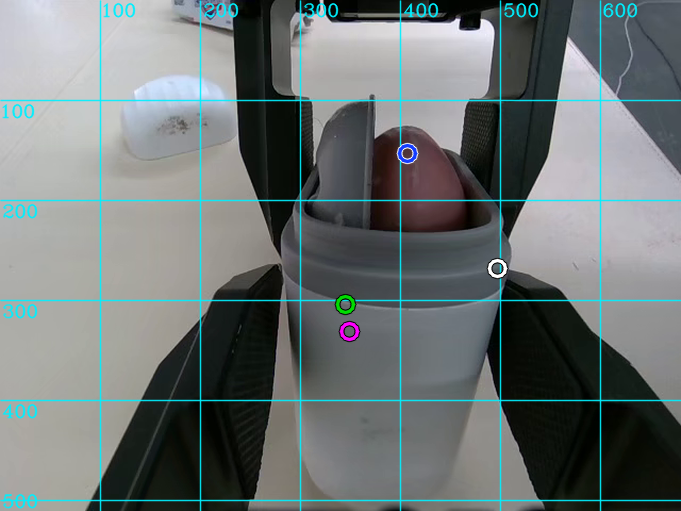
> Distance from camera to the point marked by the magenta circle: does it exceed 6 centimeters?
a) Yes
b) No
a) Yes
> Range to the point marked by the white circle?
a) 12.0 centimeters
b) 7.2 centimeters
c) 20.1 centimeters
b) 7.2 centimeters
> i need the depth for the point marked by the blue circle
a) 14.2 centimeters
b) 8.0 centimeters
b) 8.0 centimeters
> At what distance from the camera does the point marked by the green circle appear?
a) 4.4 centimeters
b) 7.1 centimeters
b) 7.1 centimeters
